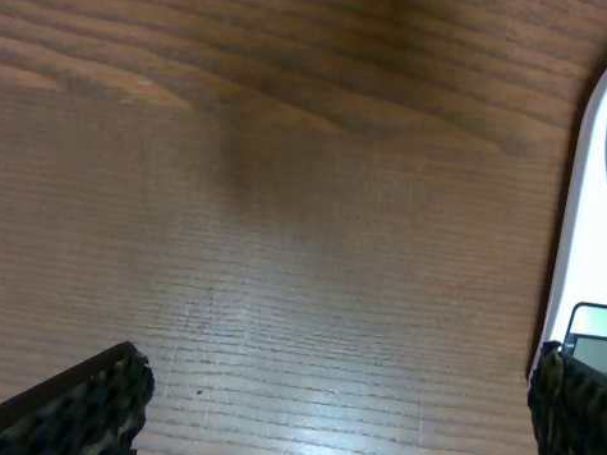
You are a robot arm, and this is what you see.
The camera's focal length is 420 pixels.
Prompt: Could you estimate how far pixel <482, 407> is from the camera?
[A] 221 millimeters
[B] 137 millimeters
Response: [A] 221 millimeters

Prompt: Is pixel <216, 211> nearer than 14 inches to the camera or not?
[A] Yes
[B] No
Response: [A] Yes

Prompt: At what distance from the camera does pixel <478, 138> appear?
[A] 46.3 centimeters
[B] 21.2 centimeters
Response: [B] 21.2 centimeters

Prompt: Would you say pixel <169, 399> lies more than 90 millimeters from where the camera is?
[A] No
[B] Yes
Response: [B] Yes

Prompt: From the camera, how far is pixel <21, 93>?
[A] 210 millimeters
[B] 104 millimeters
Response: [A] 210 millimeters

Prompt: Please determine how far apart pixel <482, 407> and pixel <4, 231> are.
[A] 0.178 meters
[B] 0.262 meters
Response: [B] 0.262 meters

